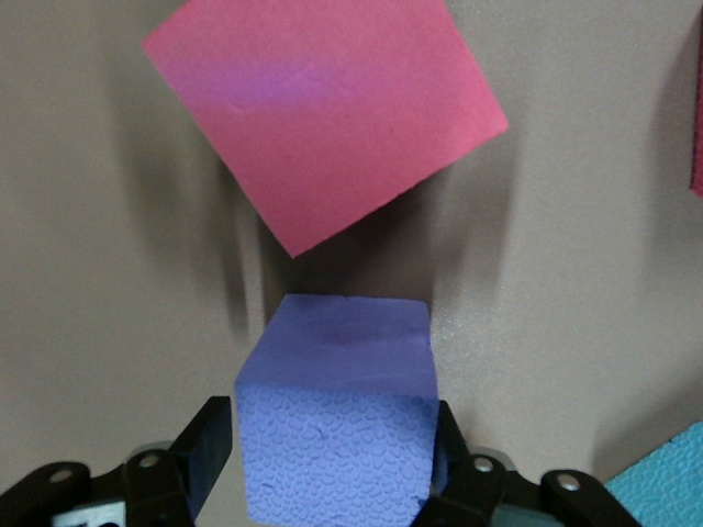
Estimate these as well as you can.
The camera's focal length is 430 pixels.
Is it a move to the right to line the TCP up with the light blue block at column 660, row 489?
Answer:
yes
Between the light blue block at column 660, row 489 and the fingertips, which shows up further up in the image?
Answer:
the fingertips
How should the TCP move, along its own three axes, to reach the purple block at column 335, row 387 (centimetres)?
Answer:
right 0.5 cm; up 3.1 cm; back 3.9 cm
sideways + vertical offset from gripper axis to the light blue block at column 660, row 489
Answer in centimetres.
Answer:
right 13.7 cm; down 3.1 cm
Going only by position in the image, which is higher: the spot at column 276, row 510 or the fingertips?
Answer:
the fingertips
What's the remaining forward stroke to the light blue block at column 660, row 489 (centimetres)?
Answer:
0.9 cm
